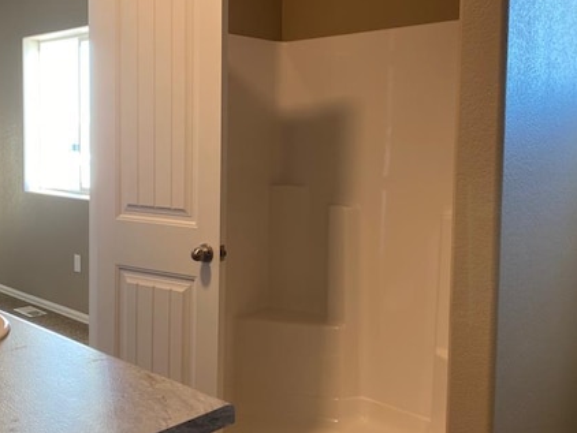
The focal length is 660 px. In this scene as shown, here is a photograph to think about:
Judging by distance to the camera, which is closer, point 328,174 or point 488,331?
point 488,331

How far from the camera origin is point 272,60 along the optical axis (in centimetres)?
315

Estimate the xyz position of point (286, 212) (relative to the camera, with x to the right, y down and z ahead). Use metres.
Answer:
(-0.01, -0.02, 3.17)

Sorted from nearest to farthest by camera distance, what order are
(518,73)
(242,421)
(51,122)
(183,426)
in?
(183,426)
(518,73)
(242,421)
(51,122)

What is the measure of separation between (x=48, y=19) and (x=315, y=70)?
2.62 metres

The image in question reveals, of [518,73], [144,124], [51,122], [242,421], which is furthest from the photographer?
[51,122]

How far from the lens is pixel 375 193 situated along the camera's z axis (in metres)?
2.91

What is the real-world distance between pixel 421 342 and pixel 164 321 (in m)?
1.08

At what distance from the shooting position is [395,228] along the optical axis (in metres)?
2.85

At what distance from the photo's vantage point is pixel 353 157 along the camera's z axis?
2.97m

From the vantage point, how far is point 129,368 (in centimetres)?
119

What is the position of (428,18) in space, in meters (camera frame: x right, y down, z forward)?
(0.57, -0.81, 2.69)

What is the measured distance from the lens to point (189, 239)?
2.32 m

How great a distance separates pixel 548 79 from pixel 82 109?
12.6ft

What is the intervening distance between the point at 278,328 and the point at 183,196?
0.95m

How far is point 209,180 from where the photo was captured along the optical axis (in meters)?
2.26

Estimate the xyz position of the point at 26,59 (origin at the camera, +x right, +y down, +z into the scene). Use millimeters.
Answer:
(-2008, -1206, 5049)

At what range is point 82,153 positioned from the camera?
15.8ft

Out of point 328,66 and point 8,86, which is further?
point 8,86

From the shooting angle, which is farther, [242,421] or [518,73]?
[242,421]

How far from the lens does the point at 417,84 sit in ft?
8.95

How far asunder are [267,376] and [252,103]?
1247 millimetres

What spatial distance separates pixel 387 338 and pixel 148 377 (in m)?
1.89
